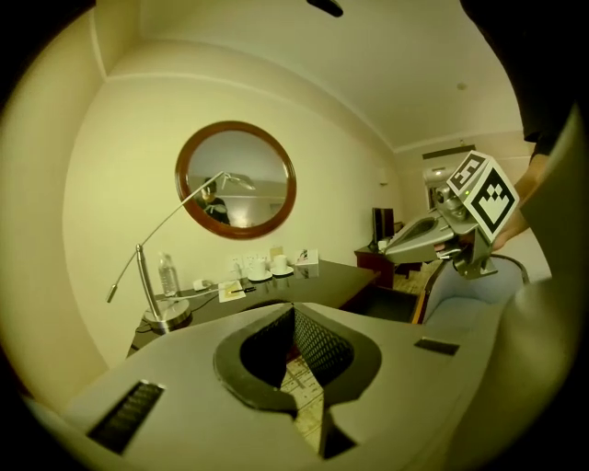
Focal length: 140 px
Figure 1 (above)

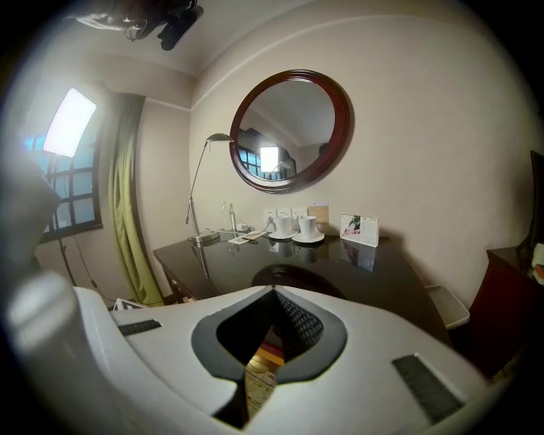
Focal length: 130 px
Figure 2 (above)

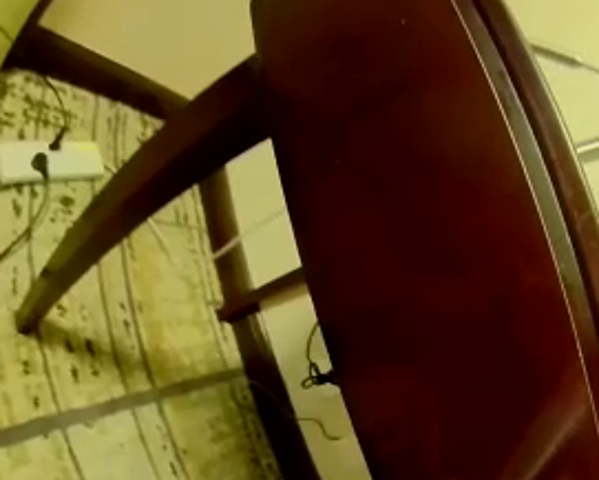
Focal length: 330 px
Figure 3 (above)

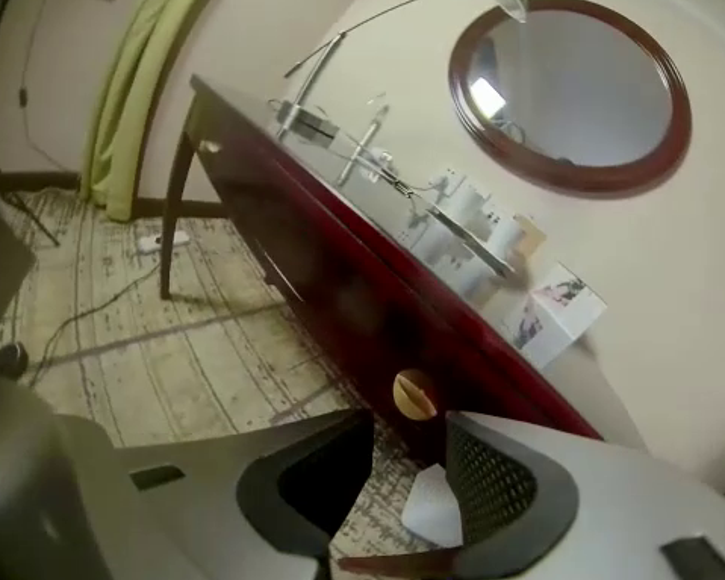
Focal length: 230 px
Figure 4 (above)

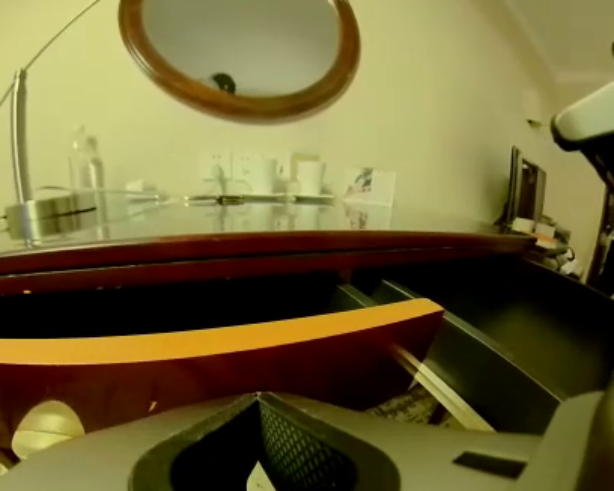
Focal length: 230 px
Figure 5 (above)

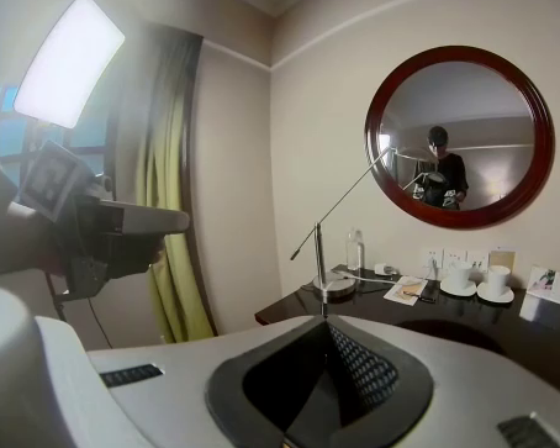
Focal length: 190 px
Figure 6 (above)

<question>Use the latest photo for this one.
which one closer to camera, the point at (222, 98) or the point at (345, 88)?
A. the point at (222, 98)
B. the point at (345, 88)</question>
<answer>B.</answer>
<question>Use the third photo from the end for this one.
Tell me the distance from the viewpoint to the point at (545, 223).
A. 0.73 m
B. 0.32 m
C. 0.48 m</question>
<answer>C.</answer>
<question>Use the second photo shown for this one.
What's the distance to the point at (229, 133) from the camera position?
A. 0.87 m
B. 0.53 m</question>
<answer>A.</answer>
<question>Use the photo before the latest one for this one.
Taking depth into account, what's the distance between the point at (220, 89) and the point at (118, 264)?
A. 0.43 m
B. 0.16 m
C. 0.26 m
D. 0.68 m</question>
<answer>D.</answer>
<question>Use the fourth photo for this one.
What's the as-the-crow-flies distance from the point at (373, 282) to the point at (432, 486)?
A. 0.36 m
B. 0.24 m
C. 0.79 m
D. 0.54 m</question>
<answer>C.</answer>
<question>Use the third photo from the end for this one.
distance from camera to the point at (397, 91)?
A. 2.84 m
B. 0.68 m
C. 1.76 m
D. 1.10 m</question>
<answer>B.</answer>
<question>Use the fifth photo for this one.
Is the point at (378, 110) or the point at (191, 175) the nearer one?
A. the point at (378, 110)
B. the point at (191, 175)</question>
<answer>B.</answer>
